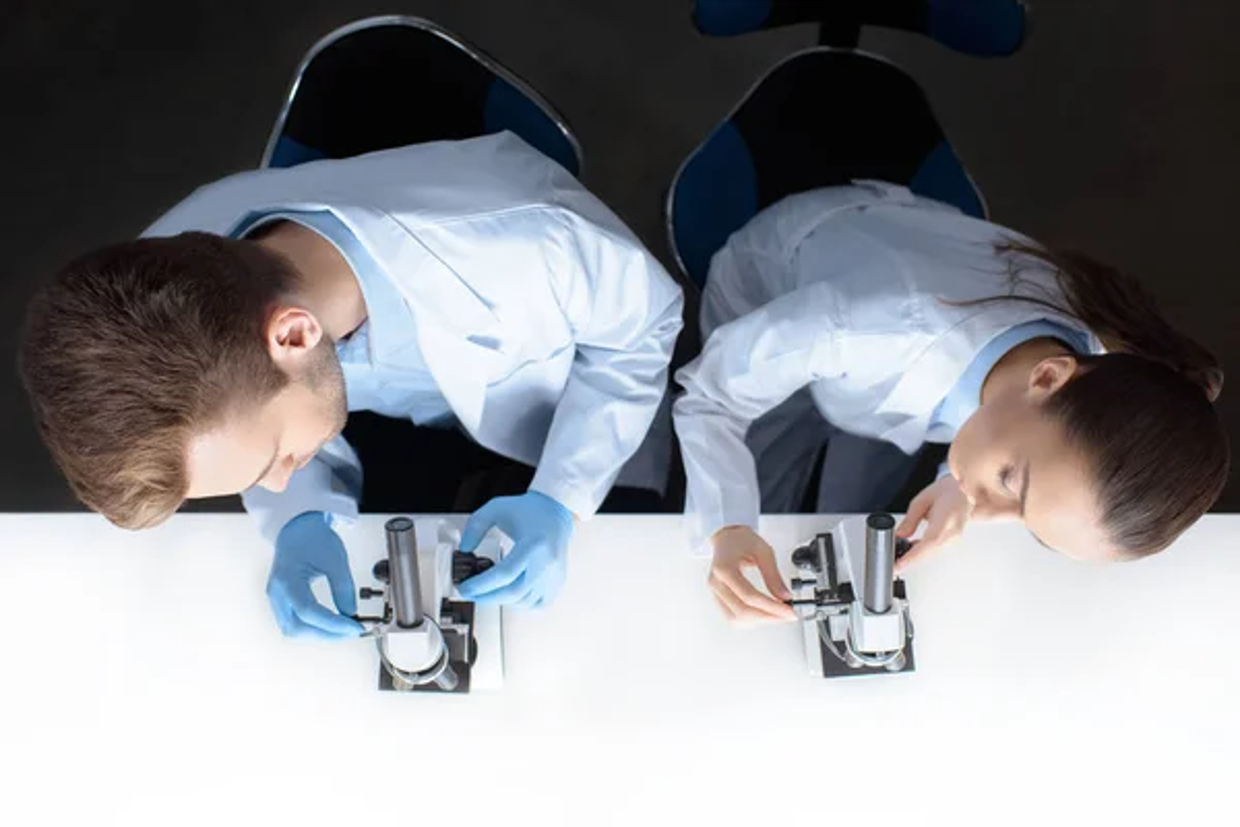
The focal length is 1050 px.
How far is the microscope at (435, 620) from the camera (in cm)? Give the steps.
Edges: (410, 517), (410, 691)
True size ≈ 15.5 cm
Size in the image = 691 − 517 = 174 px
Depth = focal length × true size ÷ size in the image = 1050 × 15.5 ÷ 174 = 93.5 cm
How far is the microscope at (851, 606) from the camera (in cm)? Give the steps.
Edges: (851, 517), (851, 675)
True size ≈ 14.5 cm
Size in the image = 675 − 517 = 158 px
Depth = focal length × true size ÷ size in the image = 1050 × 14.5 ÷ 158 = 96.4 cm
